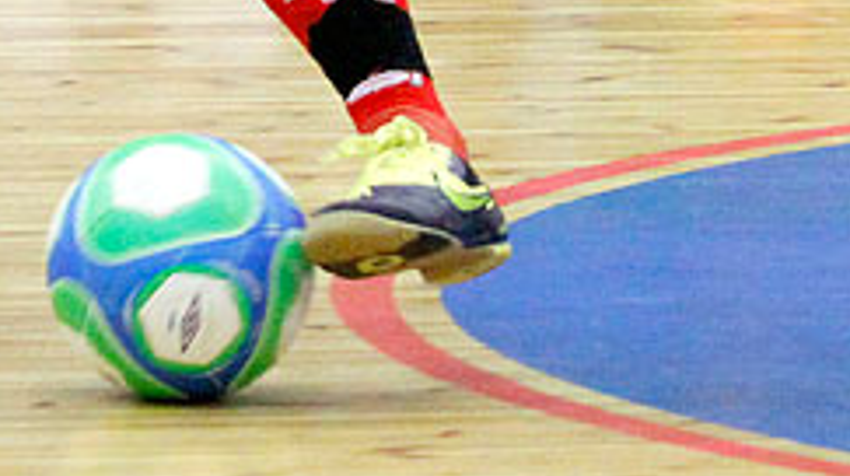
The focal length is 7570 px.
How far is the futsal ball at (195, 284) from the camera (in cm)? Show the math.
Edge pixels: (178, 134), (178, 403)
True size: about 18.1 cm
Size in pixels = 403 - 134 = 269 px
Depth = focal length * true size / size in pixels = 7570 * 18.1 / 269 = 509.4 cm
